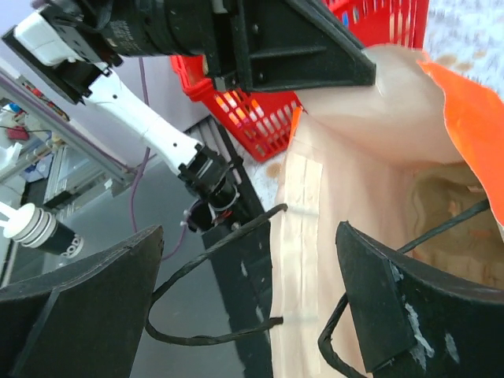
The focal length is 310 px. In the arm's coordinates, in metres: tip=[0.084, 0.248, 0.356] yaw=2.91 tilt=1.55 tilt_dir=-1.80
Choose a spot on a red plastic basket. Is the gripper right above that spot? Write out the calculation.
Red plastic basket: at (256, 118)
Spot straight below the gripper: (365, 361)
Error right in the image ≈ -0.090 m
Error up in the image ≈ 0.386 m
Image right, in the arm's axes = (cos(yaw), sin(yaw)) = (cos(2.91), sin(2.91)) = (-0.973, 0.230)
Image up, in the arm's axes = (-sin(yaw), cos(yaw)) = (-0.230, -0.973)
Move = error right × image right + error up × image up = -0.090 × (-0.973, 0.230) + 0.386 × (-0.230, -0.973) = (-0.001, -0.396) m
New position = tip + move = (0.084, 0.248) + (-0.001, -0.396) = (0.083, -0.148) m
Length of the move = √((-0.001)² + (-0.396)²) = 0.396 m
Lined up (within 0.02 m)? 0.396 ≥ 0.02, so no
